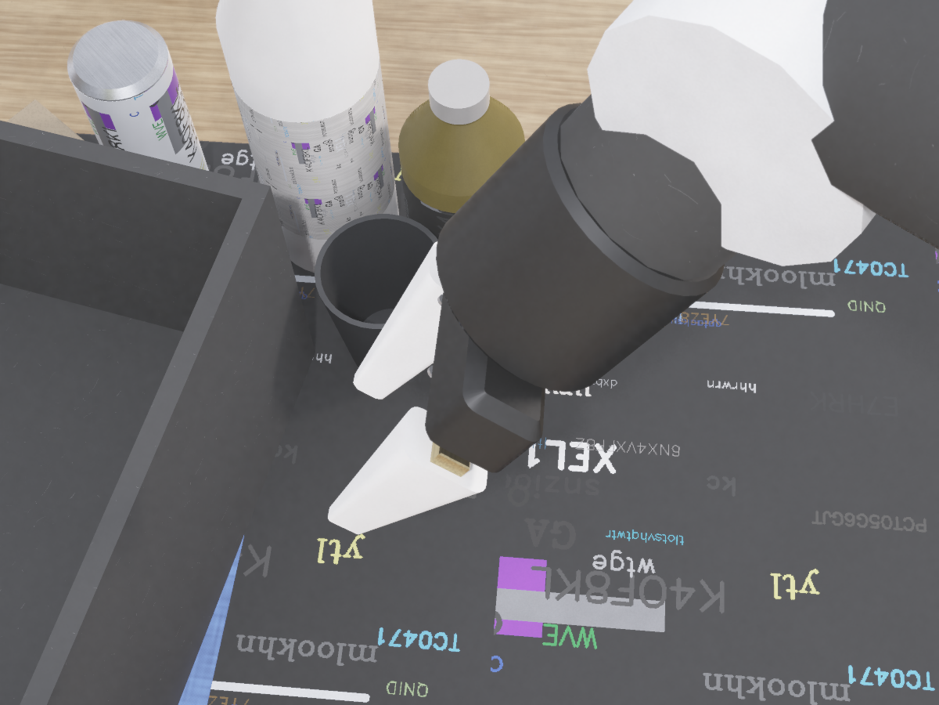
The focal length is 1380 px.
Input: The can @ (134, 92) — depth (centimetres)?
Output: 71.3
Input: From the camera, how far is the point at (872, 227) (centimetres)?
Output: 81.9
Input: Say whether the point at (559, 180) is located less than 84 centimetres from the camera that shot this. Yes or no?
Output: Yes
Input: What distance separates the point at (216, 3) from the camera (centimetres)?
Output: 179.2
